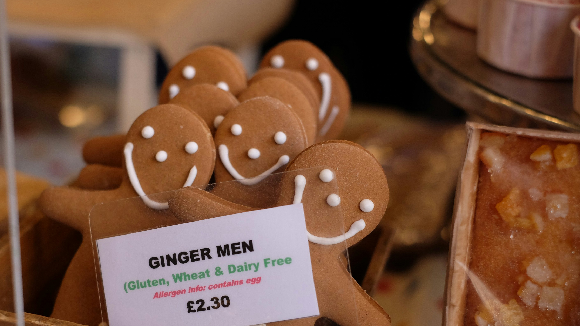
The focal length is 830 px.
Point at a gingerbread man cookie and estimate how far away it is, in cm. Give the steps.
Location: (149, 179)
Opposite edges: (53, 315), (192, 112)
Apparent size = sqrt((192 - 53)^2 + (315 - 112)^2) = 246 px
True size: about 11.0 cm
Distance from the camera = focal length * true size / apparent size = 830 * 11.0 / 246 = 37.1 cm
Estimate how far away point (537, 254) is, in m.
0.35
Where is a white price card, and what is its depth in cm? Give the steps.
Location: (210, 274)
Opposite edges: (103, 289), (308, 259)
Apparent size = sqrt((308 - 103)^2 + (289 - 259)^2) = 207 px
True size: about 8.8 cm
Distance from the camera = focal length * true size / apparent size = 830 * 8.8 / 207 = 35.3 cm
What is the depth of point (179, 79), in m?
0.43
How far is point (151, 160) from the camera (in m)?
0.37
